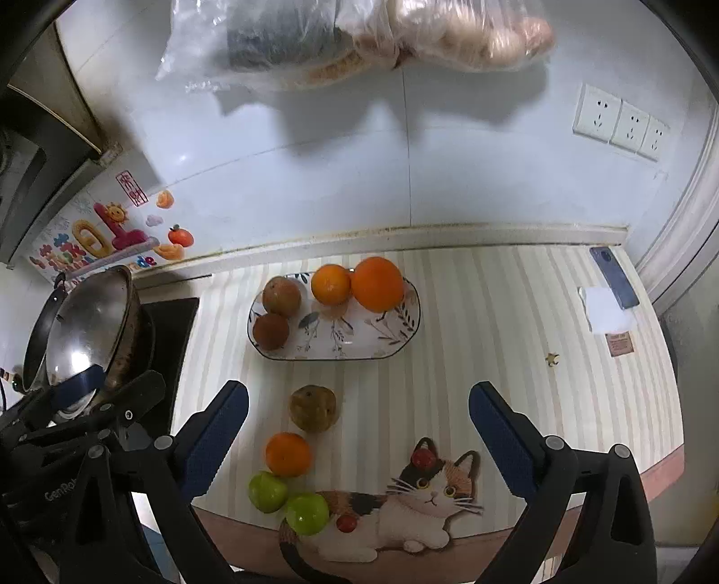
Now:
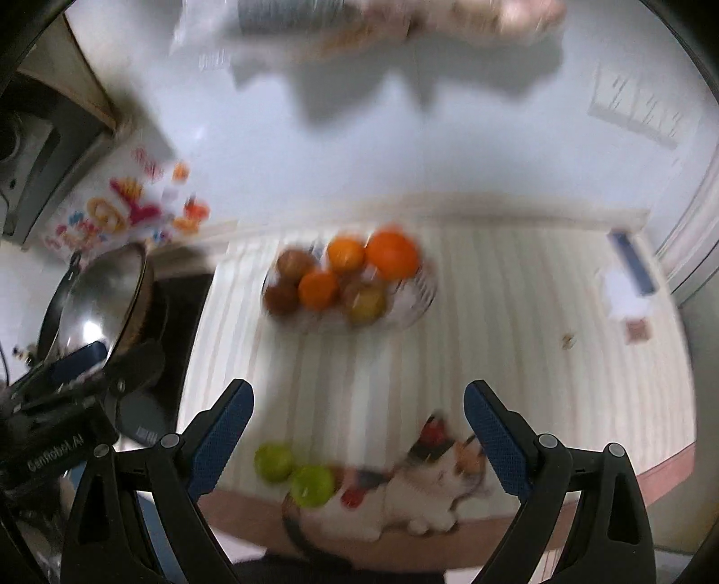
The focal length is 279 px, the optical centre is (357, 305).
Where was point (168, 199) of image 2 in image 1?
[152, 224]
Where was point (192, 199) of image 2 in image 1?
[177, 224]
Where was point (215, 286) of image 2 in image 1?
[201, 314]
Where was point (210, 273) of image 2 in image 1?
[195, 300]
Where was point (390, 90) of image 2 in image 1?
[376, 116]
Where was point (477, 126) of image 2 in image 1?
[461, 152]
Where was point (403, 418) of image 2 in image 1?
[394, 444]
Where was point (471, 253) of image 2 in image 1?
[455, 278]
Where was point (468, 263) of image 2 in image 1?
[452, 289]
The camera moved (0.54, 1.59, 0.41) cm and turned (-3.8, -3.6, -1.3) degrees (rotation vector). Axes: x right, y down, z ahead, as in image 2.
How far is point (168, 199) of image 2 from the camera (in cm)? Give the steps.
Same point in image 1: (152, 224)
Lens distortion: too large to triangulate
Depth ≈ 43.6 cm
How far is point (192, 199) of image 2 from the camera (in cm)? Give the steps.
Same point in image 1: (177, 224)
Lens distortion: too large to triangulate
Depth ≈ 44.5 cm
